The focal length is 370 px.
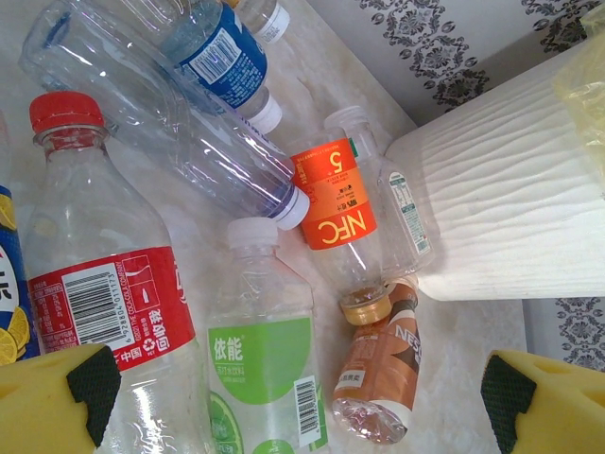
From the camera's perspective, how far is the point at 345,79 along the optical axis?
1.409ft

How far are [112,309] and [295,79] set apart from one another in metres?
0.291

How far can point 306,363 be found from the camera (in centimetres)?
21.4

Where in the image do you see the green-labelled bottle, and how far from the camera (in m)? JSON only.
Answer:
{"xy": [260, 364], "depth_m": 0.199}

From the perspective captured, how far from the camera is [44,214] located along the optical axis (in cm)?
16.0

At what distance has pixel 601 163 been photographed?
25.7 cm

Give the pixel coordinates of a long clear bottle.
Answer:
[161,104]

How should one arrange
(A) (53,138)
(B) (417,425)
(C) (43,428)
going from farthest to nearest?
1. (B) (417,425)
2. (A) (53,138)
3. (C) (43,428)

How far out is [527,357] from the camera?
0.277 feet

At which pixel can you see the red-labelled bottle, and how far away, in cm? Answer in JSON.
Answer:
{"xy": [104, 303], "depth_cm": 14.6}

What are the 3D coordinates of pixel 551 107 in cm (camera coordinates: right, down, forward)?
(20.4, -9.8, 29.4)

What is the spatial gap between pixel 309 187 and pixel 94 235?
16.1 cm

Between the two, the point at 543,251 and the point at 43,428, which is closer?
the point at 43,428

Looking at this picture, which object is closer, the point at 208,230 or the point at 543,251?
the point at 208,230

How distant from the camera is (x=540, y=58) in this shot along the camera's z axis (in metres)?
0.439

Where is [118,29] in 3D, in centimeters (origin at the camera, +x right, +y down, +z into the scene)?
(-9.5, -10.7, 19.6)

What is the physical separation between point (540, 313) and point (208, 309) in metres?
0.739

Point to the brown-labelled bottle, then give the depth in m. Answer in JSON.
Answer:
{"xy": [383, 364], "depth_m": 0.272}

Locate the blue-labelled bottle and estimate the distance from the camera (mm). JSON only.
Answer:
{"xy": [213, 57], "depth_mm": 223}

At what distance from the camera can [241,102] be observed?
0.826 feet

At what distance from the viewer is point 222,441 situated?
8.04 inches

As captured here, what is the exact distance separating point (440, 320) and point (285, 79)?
33.3cm
